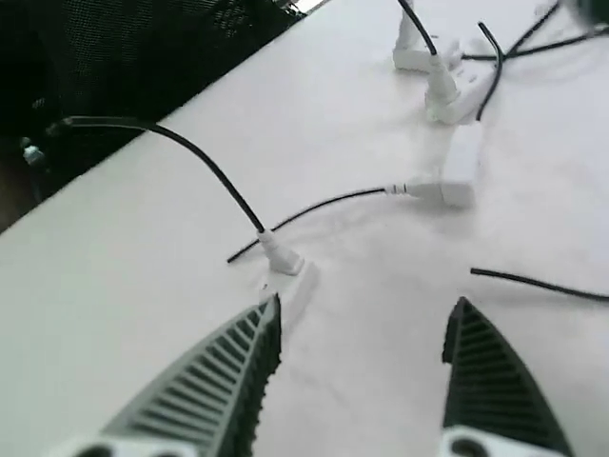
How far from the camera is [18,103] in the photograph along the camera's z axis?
683mm

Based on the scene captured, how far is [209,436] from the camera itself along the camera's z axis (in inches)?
3.12

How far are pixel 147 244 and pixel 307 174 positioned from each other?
0.483ft

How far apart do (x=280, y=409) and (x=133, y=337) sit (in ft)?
0.438

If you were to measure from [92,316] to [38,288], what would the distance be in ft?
0.275

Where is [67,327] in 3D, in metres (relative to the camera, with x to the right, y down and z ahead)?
(-0.194, 0.080, 0.350)

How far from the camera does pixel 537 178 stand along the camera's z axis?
0.257m

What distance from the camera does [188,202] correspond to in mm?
365

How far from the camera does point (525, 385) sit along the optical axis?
89 millimetres

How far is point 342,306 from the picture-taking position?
26.6cm

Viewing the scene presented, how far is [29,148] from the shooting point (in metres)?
0.714

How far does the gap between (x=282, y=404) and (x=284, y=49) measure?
0.324 m

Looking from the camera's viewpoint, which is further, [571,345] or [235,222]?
[235,222]

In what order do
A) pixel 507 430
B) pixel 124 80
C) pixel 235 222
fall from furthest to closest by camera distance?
1. pixel 124 80
2. pixel 235 222
3. pixel 507 430

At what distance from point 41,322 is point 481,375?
0.380m

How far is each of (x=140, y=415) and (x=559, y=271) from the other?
8.68 inches

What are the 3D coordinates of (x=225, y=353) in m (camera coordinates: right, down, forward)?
(-0.019, 0.029, 0.101)

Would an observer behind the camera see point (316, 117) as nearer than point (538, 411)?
No

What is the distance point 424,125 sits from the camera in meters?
0.310

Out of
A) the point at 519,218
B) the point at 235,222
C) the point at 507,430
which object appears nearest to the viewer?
the point at 507,430

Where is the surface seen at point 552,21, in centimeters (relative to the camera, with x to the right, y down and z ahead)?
(18.0, -15.2, 31.4)

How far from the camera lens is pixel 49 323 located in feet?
1.184

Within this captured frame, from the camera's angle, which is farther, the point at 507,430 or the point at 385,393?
the point at 385,393
